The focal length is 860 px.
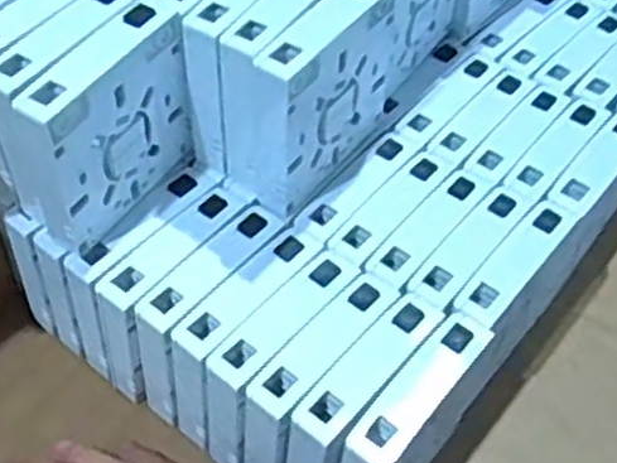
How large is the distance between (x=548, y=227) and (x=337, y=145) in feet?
0.357

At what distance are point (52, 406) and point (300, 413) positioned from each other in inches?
6.01

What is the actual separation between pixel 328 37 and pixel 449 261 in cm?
11.8

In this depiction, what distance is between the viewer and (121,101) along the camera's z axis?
36.8 centimetres

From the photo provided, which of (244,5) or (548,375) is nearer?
(244,5)

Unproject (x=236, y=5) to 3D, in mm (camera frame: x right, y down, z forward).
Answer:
(-32, -100, 382)

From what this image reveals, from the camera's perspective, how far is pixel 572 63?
1.646 feet

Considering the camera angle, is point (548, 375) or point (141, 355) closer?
point (141, 355)

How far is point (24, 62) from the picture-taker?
1.156 feet

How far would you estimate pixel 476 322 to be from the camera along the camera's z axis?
0.385 meters

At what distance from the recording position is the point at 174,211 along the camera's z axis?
416mm

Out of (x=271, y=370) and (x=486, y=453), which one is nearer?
(x=271, y=370)

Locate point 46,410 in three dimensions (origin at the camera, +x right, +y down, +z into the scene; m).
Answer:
(-0.134, 0.091, 0.429)

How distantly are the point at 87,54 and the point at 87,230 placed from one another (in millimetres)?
81

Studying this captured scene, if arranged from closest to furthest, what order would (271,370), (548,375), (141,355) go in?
(271,370) < (141,355) < (548,375)

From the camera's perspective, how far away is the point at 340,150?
0.433m

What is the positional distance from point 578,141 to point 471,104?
0.195ft

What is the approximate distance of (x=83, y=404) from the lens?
0.437 meters

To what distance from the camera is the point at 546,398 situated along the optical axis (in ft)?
1.516

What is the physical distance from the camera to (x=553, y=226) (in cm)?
42.1

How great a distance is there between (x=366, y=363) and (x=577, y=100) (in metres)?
0.213

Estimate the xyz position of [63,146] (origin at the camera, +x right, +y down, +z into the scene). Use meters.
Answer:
(-0.100, -0.035, 0.346)

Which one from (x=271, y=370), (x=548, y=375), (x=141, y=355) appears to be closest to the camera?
(x=271, y=370)
